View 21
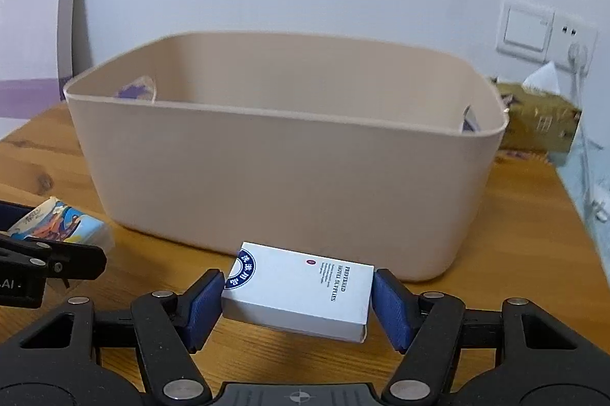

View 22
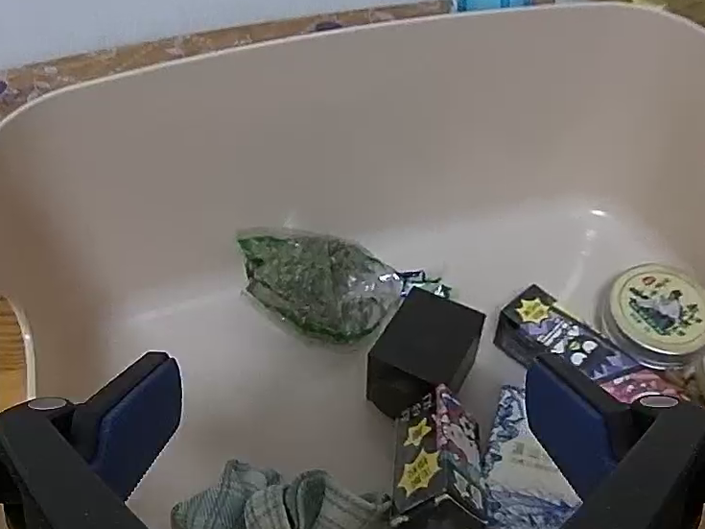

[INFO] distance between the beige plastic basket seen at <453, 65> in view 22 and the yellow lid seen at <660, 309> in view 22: 5 in
